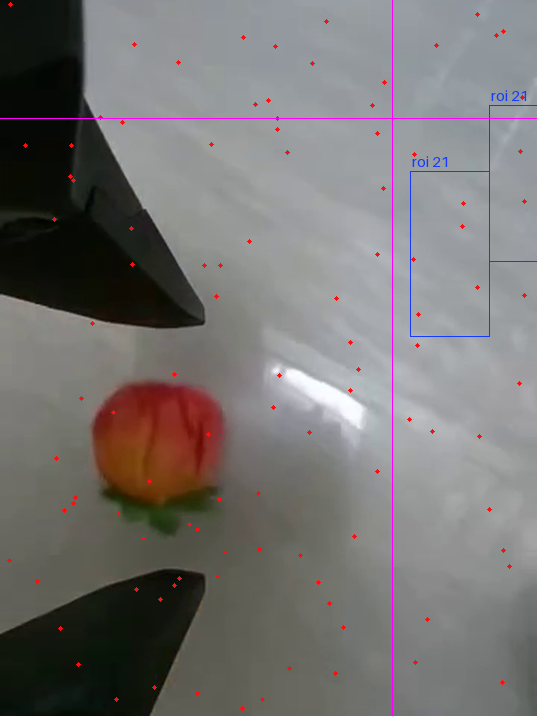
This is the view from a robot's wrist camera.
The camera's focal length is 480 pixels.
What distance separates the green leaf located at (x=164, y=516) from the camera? ~5.2 in
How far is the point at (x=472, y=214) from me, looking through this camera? ~5.6 in
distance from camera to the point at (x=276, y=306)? ~5.6 in
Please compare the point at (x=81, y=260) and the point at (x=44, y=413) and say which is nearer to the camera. the point at (x=81, y=260)
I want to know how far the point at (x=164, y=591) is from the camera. ~3.6 in
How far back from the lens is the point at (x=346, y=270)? ~5.6 in
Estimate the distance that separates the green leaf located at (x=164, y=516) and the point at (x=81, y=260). ~3.3 in
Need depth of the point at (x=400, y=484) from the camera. ~5.1 in
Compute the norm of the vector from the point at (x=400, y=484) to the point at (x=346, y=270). ~2.5 in
